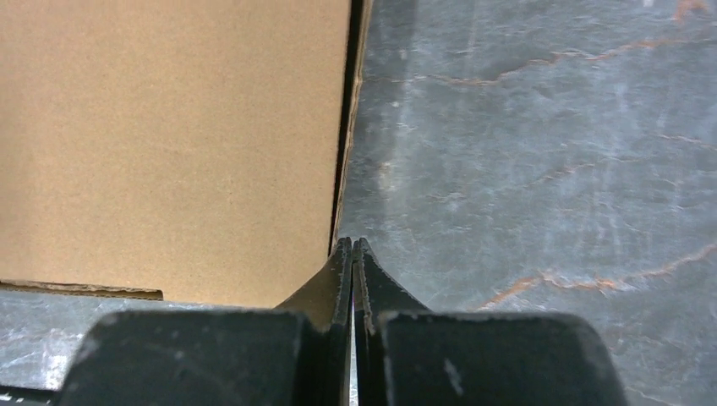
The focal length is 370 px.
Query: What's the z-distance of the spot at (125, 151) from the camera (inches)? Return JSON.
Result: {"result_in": 6.5}
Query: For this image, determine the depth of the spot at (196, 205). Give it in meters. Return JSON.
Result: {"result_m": 0.170}
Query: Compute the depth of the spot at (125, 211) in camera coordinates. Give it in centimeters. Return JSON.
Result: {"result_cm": 16.8}
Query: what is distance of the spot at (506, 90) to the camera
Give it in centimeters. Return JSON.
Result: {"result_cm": 18.5}
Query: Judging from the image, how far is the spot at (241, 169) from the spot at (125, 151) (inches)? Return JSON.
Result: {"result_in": 2.1}
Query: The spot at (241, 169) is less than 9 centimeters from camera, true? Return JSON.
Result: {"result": false}
